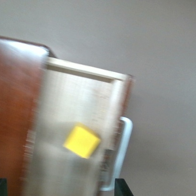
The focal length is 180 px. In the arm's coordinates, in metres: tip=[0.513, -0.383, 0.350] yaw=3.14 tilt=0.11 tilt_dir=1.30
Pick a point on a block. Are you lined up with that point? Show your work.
Block: at (82, 141)
Going straight down, the gripper lands at: (71, 122)
Offset right in the image ≈ 0.023 m
Offset up in the image ≈ -0.026 m
Image right, in the arm's axes = (cos(yaw), sin(yaw)) = (cos(3.14), sin(3.14)) = (-1.000, 0.002)
Image up, in the arm's axes = (-sin(yaw), cos(yaw)) = (-0.002, -1.000)
Move = offset right · image right + offset up · image up = 0.023 · (-1.000, 0.002) + (-0.026) · (-0.002, -1.000) = (-0.023, 0.026) m
Goal = tip + move = (0.513, -0.383) + (-0.023, 0.026) = (0.490, -0.357) m
Length of the move = √((-0.023)² + 0.026²) = 0.035 m
Lined up (within 0.02 m)? 0.035 ≥ 0.02, so no
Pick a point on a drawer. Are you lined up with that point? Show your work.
Drawer: at (71, 94)
Going straight down, the gripper lands at: (71, 122)
Offset right in the image ≈ 0.002 m
Offset up in the image ≈ 0.060 m
Image right, in the arm's axes = (cos(yaw), sin(yaw)) = (cos(3.14), sin(3.14)) = (-1.000, 0.002)
Image up, in the arm's axes = (-sin(yaw), cos(yaw)) = (-0.002, -1.000)
Move = offset right · image right + offset up · image up = 0.002 · (-1.000, 0.002) + 0.060 · (-0.002, -1.000) = (-0.002, -0.060) m
Goal = tip + move = (0.513, -0.383) + (-0.002, -0.060) = (0.511, -0.443) m
Length of the move = √((-0.002)² + (-0.060)²) = 0.060 m
Lined up (within 0.02 m)? 0.060 ≥ 0.02, so no
